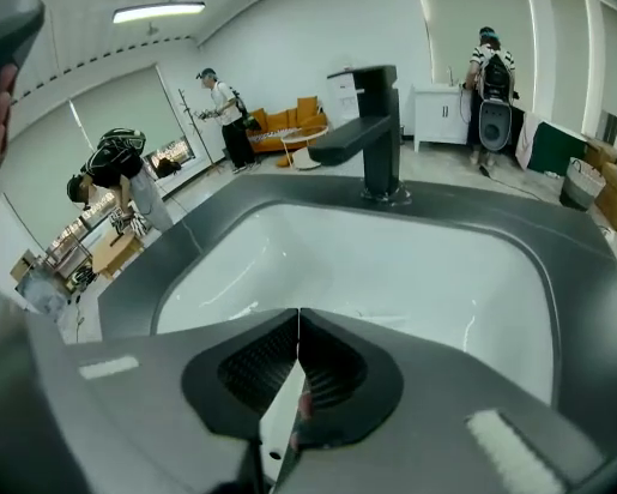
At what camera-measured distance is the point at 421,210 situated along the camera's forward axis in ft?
0.69

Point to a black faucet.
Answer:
[377,144]

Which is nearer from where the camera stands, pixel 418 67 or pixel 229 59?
pixel 418 67

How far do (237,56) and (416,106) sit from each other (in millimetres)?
2973

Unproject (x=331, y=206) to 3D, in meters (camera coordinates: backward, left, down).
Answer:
(-0.263, -0.034, -0.060)

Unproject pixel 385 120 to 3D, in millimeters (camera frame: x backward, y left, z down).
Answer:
(-149, -80, -126)

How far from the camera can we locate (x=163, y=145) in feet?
7.91

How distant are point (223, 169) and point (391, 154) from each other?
341.7cm

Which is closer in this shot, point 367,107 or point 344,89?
point 367,107

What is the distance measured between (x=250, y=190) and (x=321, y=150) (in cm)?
27.6

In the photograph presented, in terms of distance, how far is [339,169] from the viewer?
1.89 metres

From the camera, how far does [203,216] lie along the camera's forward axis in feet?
1.10

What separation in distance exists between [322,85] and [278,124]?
969 millimetres

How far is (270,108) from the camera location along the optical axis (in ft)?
8.34

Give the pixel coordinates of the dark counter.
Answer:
(592, 275)

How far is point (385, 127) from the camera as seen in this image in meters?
0.15

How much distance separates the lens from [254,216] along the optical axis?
1.015 ft

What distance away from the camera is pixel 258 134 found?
2.75m

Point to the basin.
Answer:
(418, 265)
